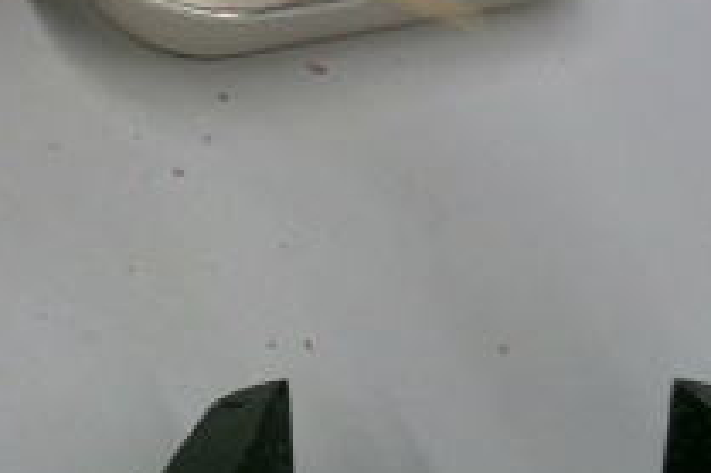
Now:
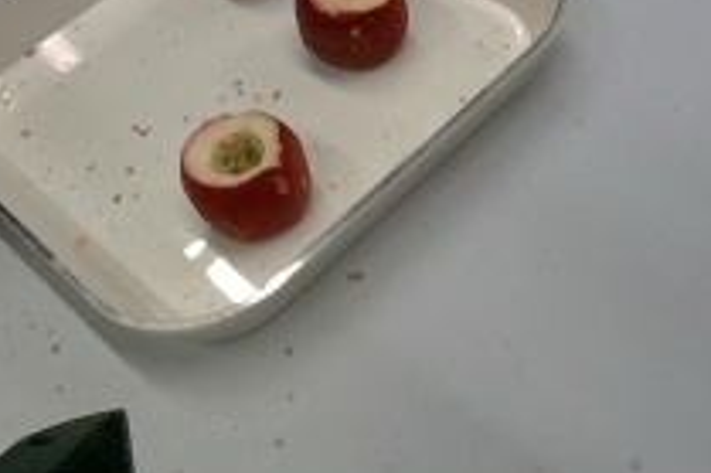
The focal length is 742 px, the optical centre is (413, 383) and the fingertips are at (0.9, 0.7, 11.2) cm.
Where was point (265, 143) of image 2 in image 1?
out of view
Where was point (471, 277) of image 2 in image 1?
[423, 127]
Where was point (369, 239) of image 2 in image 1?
[342, 43]
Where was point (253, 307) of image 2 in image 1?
[213, 22]
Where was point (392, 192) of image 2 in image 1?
[377, 7]
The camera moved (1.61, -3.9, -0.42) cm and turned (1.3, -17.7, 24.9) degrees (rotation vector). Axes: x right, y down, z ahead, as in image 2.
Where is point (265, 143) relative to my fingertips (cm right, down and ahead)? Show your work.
In image 1: out of view, so can't triangulate
Depth ≈ 17.5 cm
Right of the camera = (x − centre x) × depth / focal length = (265 − 413) × 17.5 / 742 = -3.5 cm
Down from the camera = (y − centre y) × depth / focal length = (143 − 383) × 17.5 / 742 = -5.7 cm
From the fingertips = (right, down, depth) − fingertips = (-3.5, -5.7, 17.5) − (0.9, 0.7, 11.2) = (-4.4, -6.4, 6.3) cm
Would the fingertips close on that exact spot? no
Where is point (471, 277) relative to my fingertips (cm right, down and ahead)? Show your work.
In image 1: (423, 127)
Lens distortion: small
Without the rotation = (423, 127) rotated by (-1.3, 17.7, -24.9) degrees = (541, 108)
Shift in y = 108 − 277 = -169 px
Pixels from centre = 108 − 383 = -275 px
Depth = (focal length × move down − pixels from centre × move ahead) / shift = (742 × (-3.9) − (-275) × (-0.42)) / (-169) = (-2893.8 − 115.5) / (-169) = -3009.3 / (-169) = 17.8 cm
Right of the camera = (x − centre x) × depth / focal length = (471 − 413) × 17.8 / 742 = 1.4 cm
Down from the camera = (y − centre y) × depth / focal length = (277 − 383) × 17.8 / 742 = -2.5 cm
From the fingertips = (right, down, depth) − fingertips = (1.4, -2.5, 17.8) − (0.9, 0.7, 11.2) = (0.5, -3.2, 6.6) cm
Would the fingertips close on that exact spot? no
